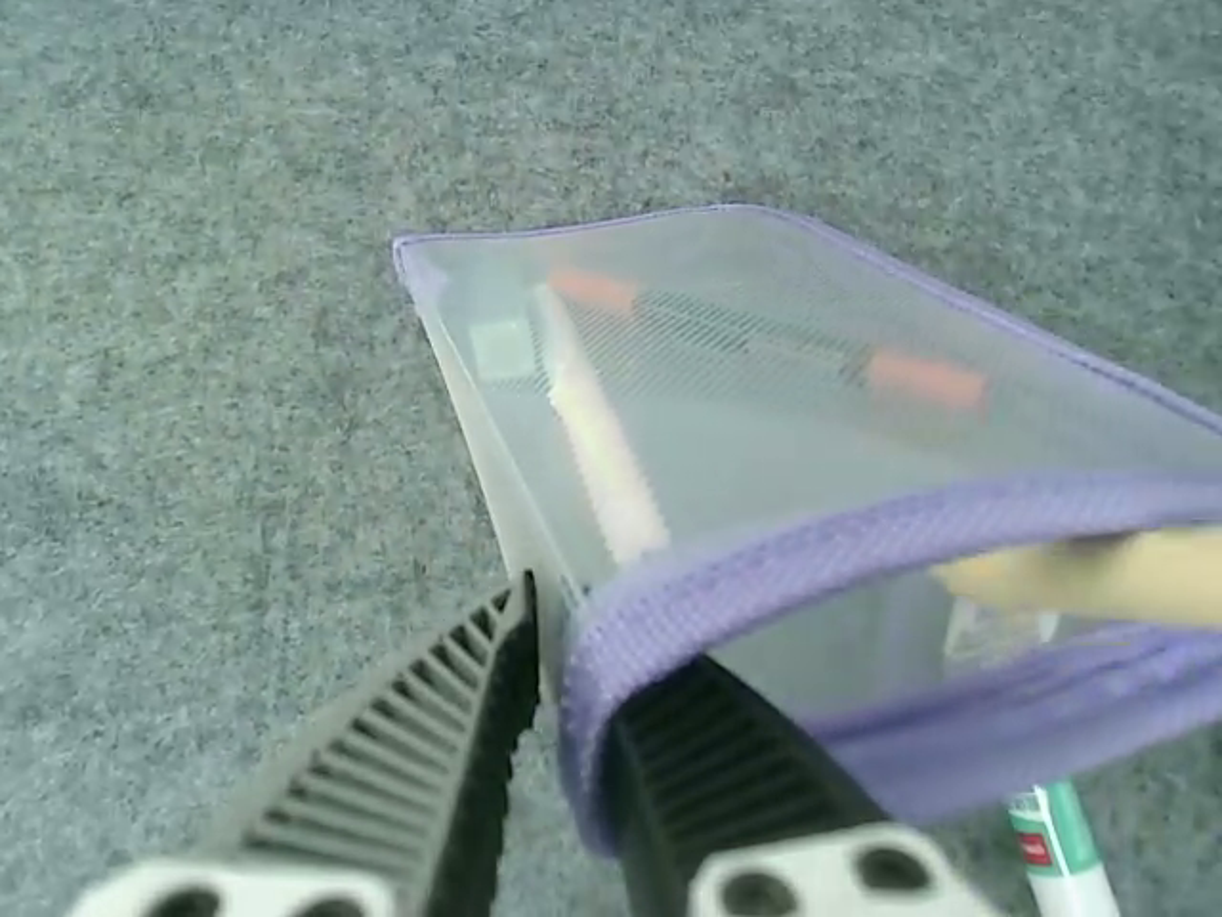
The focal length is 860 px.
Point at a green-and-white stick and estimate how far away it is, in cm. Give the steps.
Position in the image: (1053, 854)
Edges: (1026, 869), (1094, 845)
Apparent span = sqrt((1094 - 1026)**2 + (869 - 845)**2) = 72 px
Real span ~ 2.0 cm
Depth = focal length * real span / apparent span = 860 * 2.0 / 72 = 23.9 cm
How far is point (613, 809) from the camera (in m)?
0.107
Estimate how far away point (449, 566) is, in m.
0.264
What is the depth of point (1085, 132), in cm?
31.0
